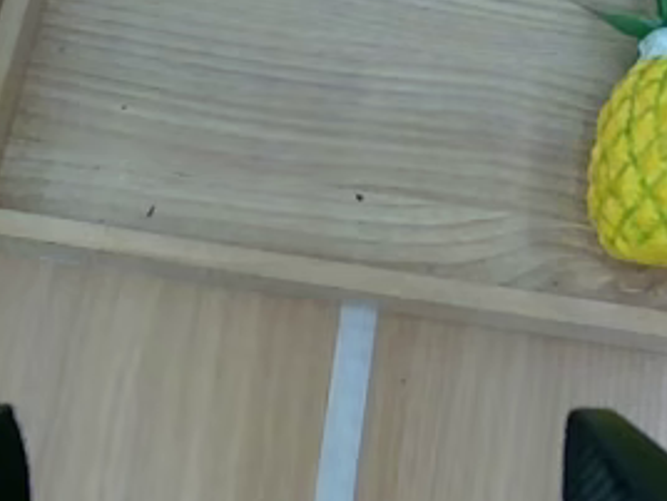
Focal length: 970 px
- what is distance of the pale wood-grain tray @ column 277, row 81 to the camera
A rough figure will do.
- about 335 millimetres
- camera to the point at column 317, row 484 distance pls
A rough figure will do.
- about 312 millimetres
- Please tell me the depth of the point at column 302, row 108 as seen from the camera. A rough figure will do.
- about 333 millimetres
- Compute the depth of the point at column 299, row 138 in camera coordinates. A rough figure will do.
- about 330 millimetres
